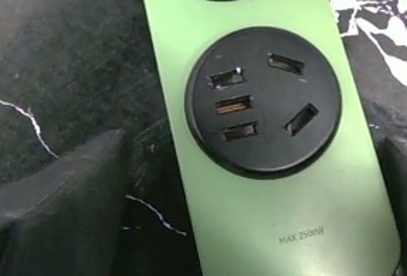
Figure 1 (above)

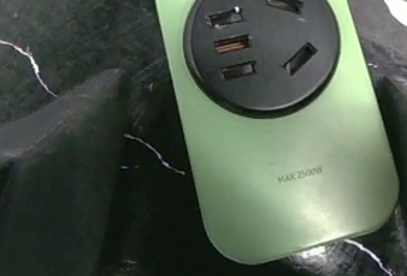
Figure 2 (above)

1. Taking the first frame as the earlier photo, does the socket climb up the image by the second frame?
yes
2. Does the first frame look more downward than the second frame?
no
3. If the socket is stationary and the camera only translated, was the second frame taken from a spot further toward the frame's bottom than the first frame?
yes
